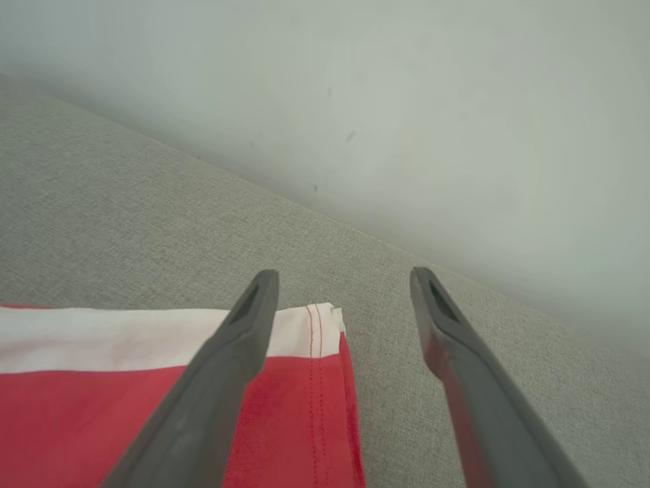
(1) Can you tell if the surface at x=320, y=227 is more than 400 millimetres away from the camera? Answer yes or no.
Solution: no
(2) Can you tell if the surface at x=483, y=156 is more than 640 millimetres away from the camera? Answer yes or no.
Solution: no
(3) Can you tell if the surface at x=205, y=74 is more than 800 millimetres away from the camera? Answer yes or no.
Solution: no
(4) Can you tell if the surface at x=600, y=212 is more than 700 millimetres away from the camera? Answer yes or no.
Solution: no
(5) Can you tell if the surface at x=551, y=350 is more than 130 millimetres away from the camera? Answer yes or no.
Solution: yes
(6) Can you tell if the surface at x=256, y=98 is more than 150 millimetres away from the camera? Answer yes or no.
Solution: yes
